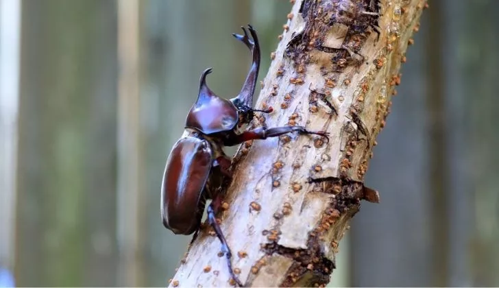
The physical length of the rhinoceros beetle at pixel x=208, y=154 comes to roughly 6.4 centimeters.
In camera coordinates, the rhinoceros beetle at pixel x=208, y=154 has a depth of 20.0 centimeters.
